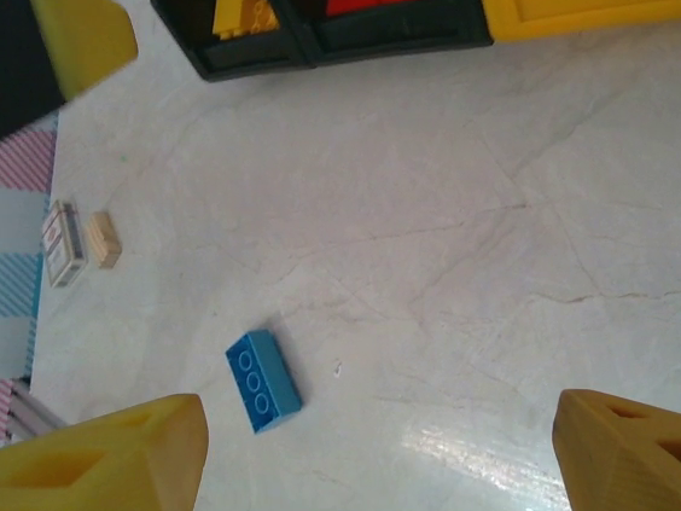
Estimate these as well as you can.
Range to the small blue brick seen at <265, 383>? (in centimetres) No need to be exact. The depth of the small blue brick seen at <265, 383> is 32 centimetres.
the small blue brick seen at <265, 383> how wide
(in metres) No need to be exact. Side to side, the width of the small blue brick seen at <265, 383> is about 0.04 metres.
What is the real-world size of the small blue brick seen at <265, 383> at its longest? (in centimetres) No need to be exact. Measured along its longest side, the small blue brick seen at <265, 383> is about 7 centimetres.
